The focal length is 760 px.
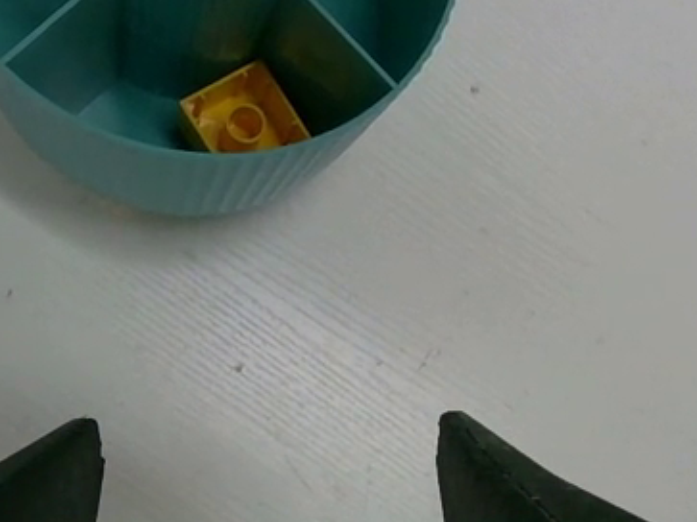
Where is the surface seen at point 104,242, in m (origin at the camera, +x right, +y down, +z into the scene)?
(-0.090, -0.007, 0.277)

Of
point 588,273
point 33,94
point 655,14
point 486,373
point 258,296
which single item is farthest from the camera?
point 655,14

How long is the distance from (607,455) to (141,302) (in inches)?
7.95

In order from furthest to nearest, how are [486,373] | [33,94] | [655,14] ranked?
[655,14], [486,373], [33,94]

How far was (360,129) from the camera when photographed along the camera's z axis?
0.21 m

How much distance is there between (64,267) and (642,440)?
0.25m

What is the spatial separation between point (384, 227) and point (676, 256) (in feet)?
0.45

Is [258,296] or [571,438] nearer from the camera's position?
[258,296]

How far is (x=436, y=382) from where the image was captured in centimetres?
30.4

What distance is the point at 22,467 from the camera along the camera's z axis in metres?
0.11

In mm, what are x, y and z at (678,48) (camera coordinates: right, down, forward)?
(150, -96, 366)

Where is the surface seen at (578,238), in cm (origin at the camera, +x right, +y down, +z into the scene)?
(9.8, -0.9, 33.4)

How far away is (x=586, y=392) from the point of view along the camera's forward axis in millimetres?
322

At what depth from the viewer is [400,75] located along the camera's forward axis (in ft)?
0.74

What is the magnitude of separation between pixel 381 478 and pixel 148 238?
12.8cm

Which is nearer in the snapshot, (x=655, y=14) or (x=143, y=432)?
(x=143, y=432)

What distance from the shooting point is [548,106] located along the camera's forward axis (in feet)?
1.12

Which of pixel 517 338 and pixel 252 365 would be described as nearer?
pixel 252 365

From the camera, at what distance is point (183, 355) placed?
27.8 centimetres

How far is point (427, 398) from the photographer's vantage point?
30.2cm

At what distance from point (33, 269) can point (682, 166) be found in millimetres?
281

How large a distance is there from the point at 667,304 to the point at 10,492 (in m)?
0.30

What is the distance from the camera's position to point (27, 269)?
10.55 inches
